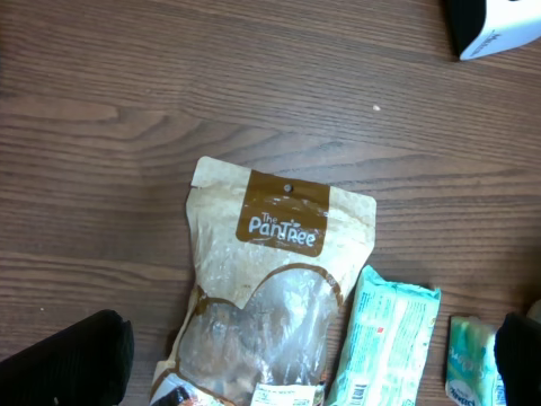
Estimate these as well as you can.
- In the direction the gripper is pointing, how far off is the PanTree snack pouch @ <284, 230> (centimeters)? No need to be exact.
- 18 centimeters forward.
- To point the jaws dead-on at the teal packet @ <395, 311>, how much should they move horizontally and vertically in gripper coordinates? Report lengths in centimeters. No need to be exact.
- Move the gripper 8 centimeters right and 14 centimeters down.
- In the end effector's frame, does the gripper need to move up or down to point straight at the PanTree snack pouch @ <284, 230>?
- It's down in the gripper's frame.
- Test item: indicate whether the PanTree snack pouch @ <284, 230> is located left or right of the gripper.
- Left.
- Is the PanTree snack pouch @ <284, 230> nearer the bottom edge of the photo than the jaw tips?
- No.
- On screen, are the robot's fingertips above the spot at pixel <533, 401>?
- Yes.
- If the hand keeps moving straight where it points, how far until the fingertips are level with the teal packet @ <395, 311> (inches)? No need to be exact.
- That'd be 6 inches.
